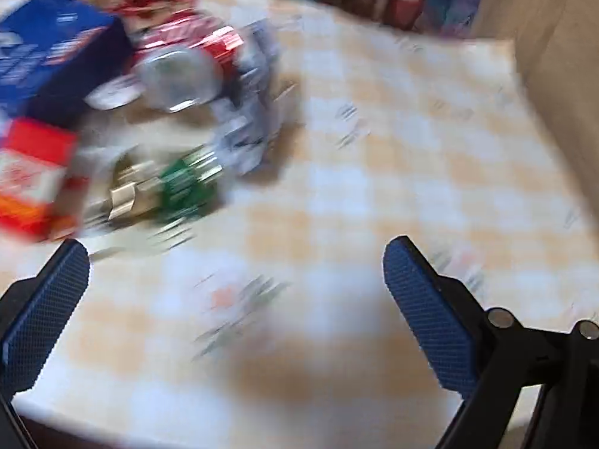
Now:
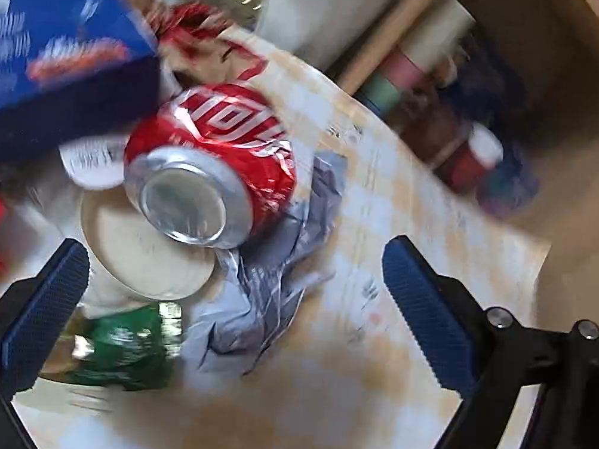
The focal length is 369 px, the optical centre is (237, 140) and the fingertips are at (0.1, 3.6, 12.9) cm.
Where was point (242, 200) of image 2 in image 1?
[211, 67]
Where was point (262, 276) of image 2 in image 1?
[249, 105]
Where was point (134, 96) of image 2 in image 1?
[118, 46]
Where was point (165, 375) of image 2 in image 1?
[217, 195]
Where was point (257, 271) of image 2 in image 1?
[245, 105]
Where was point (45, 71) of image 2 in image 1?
[63, 56]
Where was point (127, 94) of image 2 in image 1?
[114, 46]
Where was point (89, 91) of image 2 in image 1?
[93, 51]
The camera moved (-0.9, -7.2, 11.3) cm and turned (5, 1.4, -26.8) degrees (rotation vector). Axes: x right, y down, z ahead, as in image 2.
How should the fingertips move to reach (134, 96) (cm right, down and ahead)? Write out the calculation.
Same point in image 1: (118, 46)
Lens distortion: too large to triangulate
Depth by eye ≈ 21.0 cm
Right of the camera ≈ -6.0 cm
Down from the camera ≈ -2.6 cm
From the fingertips = (right, down, depth) - fingertips = (-6.0, -2.6, 21.0) - (0.1, 3.6, 12.9) = (-6.1, -6.2, 8.1) cm
Would the fingertips close on that exact spot? no
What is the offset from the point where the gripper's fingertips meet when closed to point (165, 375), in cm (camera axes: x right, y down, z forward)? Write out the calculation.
Same point in image 1: (217, 195)
Lens distortion: too large to triangulate
Depth by eye ≈ 15.9 cm
Right of the camera ≈ -3.7 cm
Down from the camera ≈ 12.1 cm
From the fingertips = (right, down, depth) - fingertips = (-3.7, 12.1, 15.9) - (0.1, 3.6, 12.9) = (-3.8, 8.5, 3.0) cm
Would the fingertips close on that exact spot? no
